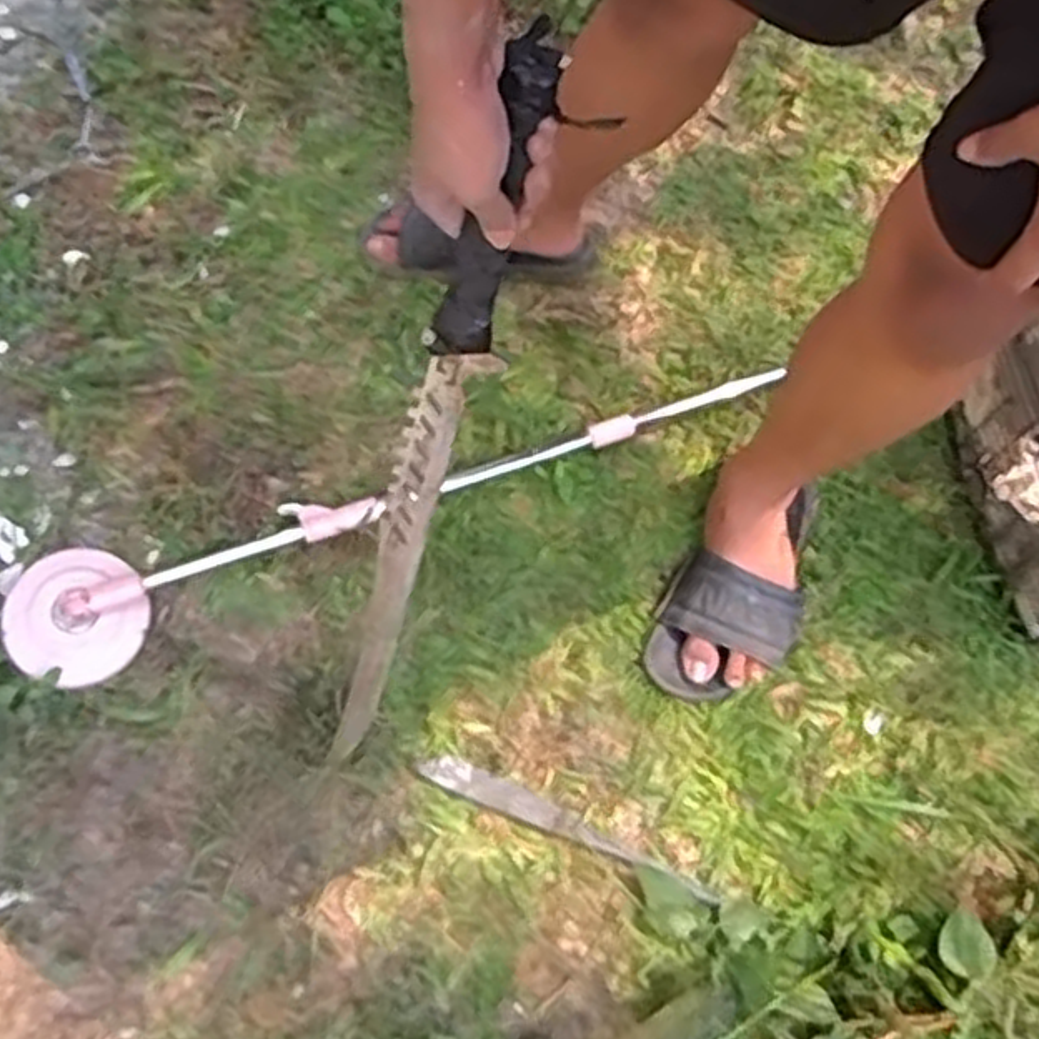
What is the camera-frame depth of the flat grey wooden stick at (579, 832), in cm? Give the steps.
Opposite edges: (421, 763), (719, 895)
Physical size across the line of sight ≈ 29.9 cm
Apparent size = √((719 - 421)² + (895 - 763)²) = 326 px
Focal length ≈ 1080 px
Distance from the camera = focal length × physical size / apparent size = 1080 × 29.9 / 326 = 99.1 cm
